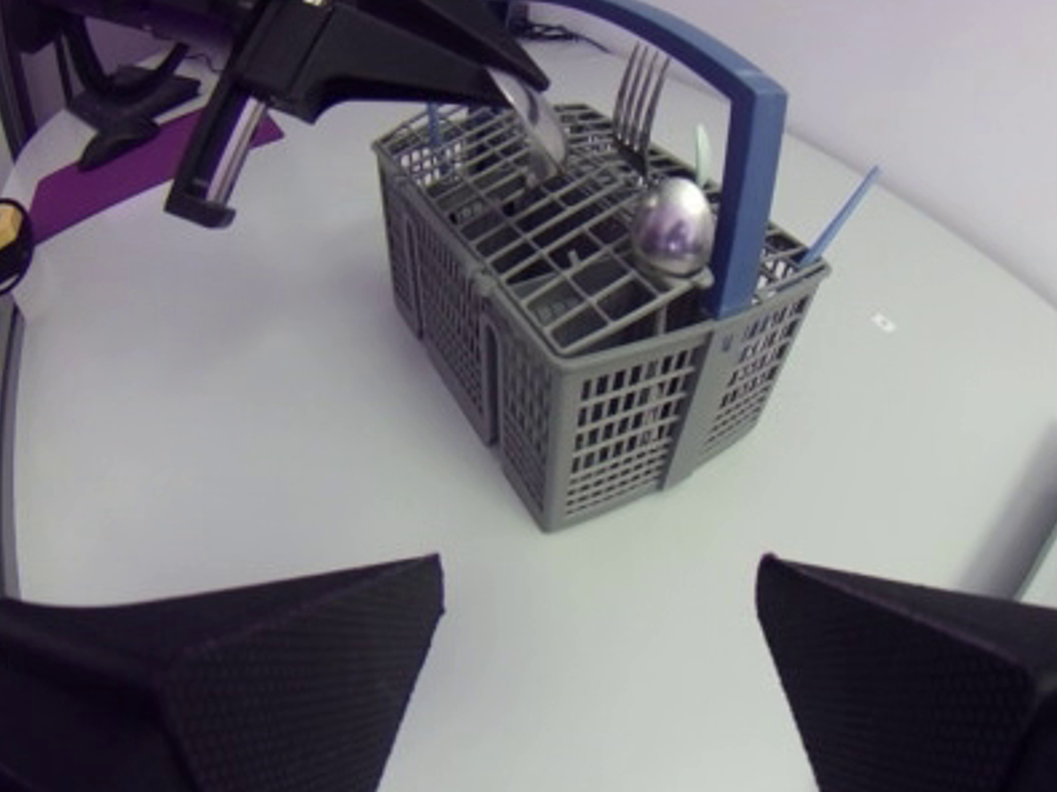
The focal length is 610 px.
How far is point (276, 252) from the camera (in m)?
0.42
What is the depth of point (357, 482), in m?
0.30
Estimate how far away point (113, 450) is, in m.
0.28
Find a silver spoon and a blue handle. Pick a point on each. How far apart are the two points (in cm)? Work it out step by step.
Silver spoon: pixel (673, 223), depth ≈ 19.6 cm
Blue handle: pixel (731, 97), depth ≈ 17.5 cm
Difference in the image plane ≈ 4.3 cm
Depth difference = 19.6 - 17.5 = 2.1 cm
Distance = √(difference in the image plane² + depth difference²) = √(4.3² + 2.1²) = 4.8 cm
